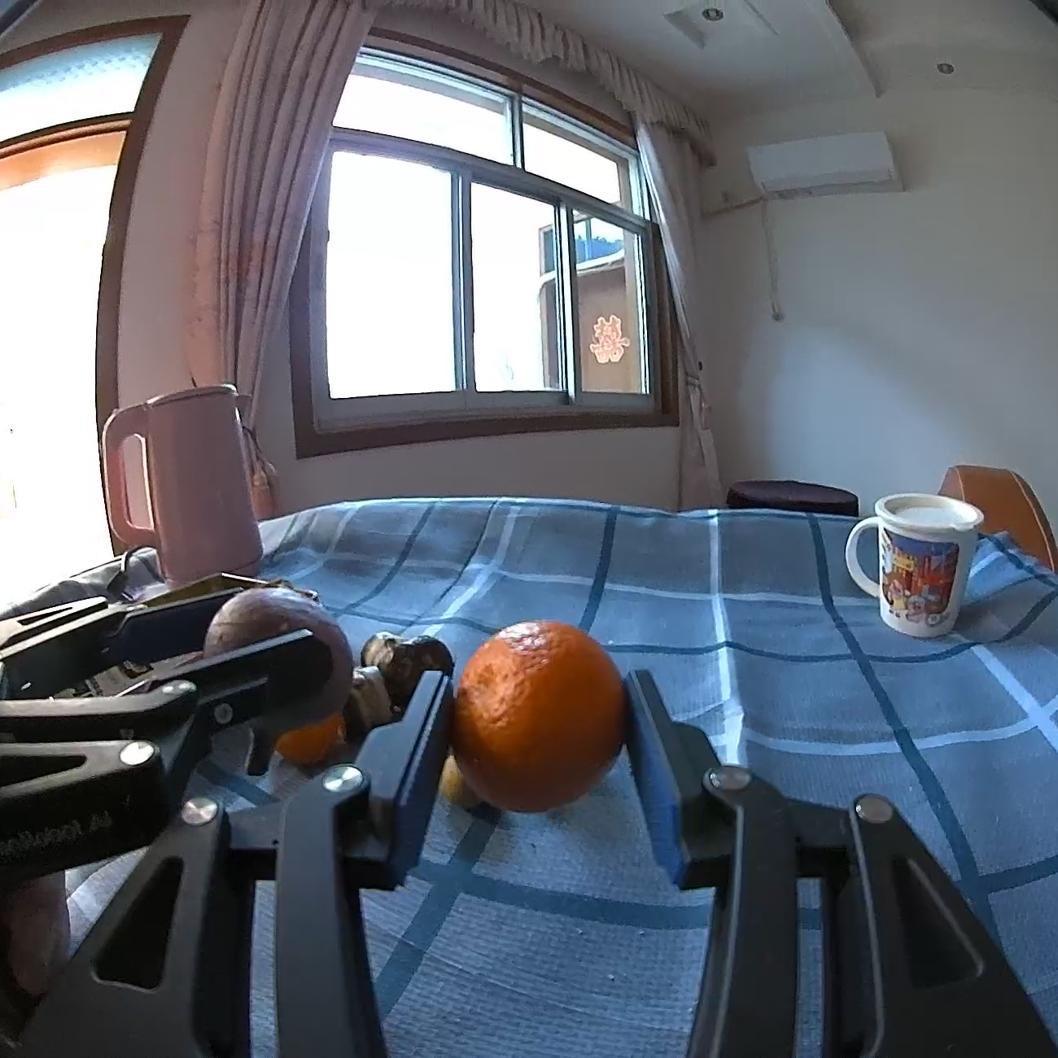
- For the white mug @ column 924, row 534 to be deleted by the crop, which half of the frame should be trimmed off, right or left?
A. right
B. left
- A
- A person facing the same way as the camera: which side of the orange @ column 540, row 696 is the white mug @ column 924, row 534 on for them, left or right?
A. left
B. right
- B
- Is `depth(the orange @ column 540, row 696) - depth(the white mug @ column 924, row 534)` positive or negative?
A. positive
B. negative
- B
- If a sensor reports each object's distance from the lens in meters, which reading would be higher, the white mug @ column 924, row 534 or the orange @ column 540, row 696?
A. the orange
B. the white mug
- B
